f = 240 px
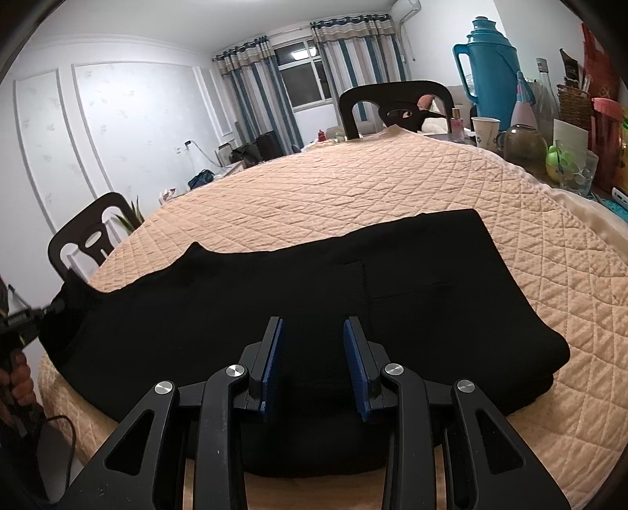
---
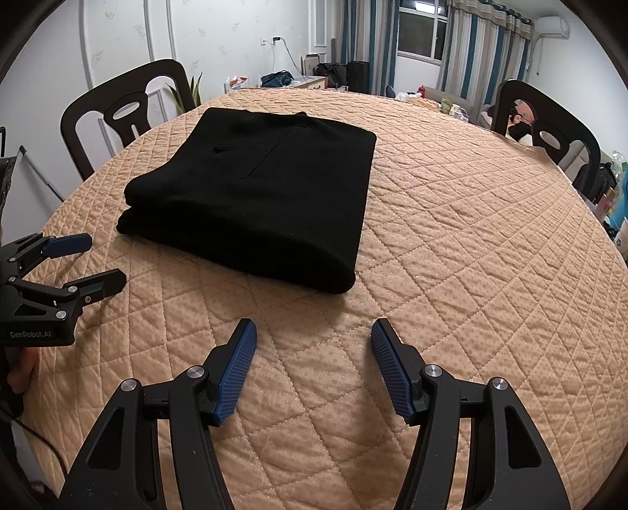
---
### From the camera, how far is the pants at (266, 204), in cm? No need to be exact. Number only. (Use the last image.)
15

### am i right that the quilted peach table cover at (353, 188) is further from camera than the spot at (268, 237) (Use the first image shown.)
yes

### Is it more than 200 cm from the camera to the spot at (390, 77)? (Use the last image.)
yes

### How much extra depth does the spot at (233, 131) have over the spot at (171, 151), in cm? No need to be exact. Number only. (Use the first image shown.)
156

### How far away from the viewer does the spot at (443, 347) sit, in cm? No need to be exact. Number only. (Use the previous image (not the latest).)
10

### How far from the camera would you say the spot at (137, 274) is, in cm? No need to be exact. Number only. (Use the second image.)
14

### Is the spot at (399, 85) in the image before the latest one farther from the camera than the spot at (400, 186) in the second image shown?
yes

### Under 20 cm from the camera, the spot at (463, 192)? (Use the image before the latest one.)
no

